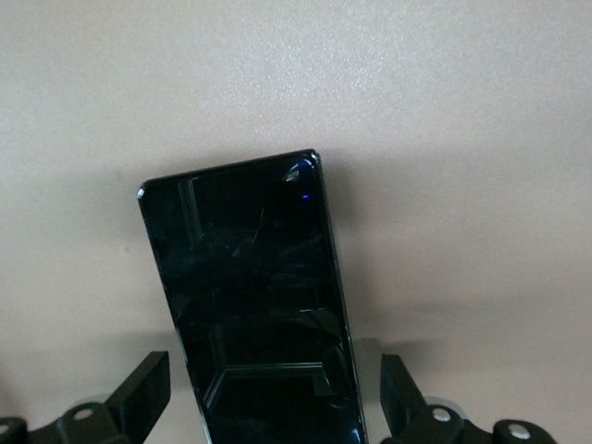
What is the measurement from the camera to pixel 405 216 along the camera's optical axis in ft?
0.466

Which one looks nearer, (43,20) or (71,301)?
(43,20)

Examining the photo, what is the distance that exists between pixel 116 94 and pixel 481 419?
0.209 metres

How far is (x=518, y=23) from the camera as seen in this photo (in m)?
0.124

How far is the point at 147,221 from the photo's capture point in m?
0.128

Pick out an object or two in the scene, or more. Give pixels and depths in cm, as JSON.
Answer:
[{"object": "slab phone", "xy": [254, 296], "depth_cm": 13.1}, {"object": "table", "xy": [444, 140], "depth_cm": 13.4}]

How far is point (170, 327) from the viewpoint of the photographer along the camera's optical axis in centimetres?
15.5

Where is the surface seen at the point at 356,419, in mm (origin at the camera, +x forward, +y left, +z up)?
(141, -23, -76)

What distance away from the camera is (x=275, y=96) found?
132mm

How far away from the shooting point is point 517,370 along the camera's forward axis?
0.518ft

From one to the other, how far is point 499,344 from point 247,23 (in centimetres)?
16.5

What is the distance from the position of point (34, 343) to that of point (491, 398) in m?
0.207

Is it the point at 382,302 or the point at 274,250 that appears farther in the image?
the point at 382,302

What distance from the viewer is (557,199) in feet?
0.456

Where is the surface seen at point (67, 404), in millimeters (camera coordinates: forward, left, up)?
(167, 108, -84)

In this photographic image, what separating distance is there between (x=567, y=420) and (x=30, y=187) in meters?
0.254

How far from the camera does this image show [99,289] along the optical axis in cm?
15.2
